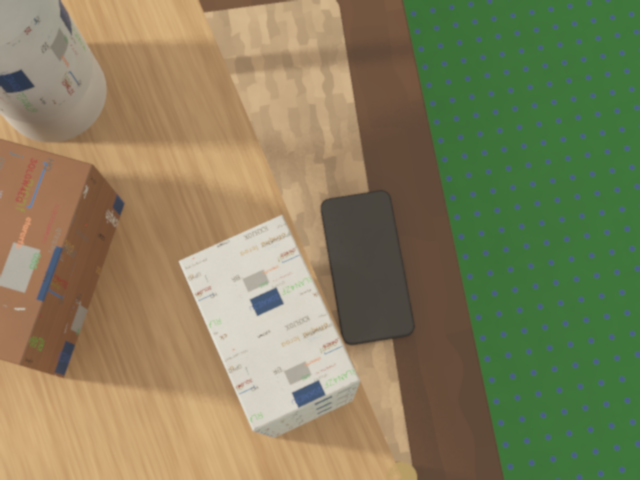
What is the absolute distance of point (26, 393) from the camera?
61.7 cm

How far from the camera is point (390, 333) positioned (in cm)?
94.0

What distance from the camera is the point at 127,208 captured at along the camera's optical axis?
645 mm

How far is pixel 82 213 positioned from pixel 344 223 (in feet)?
1.44

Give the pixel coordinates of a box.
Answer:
(271,328)

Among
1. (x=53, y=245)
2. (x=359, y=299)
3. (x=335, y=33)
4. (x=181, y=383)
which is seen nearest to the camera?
(x=53, y=245)

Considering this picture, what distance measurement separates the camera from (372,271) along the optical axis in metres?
0.95

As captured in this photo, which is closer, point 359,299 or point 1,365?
point 1,365

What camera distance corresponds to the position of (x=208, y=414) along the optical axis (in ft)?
2.01

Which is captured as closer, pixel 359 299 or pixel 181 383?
pixel 181 383

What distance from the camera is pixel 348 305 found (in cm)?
94.7

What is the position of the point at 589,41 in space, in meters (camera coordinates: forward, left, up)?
(1.767, -0.516, 0.380)

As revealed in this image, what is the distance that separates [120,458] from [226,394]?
8.0cm

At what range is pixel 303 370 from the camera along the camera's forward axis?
45.2 cm

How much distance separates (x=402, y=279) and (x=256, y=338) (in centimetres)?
51.1

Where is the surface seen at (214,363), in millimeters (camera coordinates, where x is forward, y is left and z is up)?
(620, 71, -83)

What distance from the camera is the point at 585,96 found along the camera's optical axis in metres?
1.74

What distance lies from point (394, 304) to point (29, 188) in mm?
475
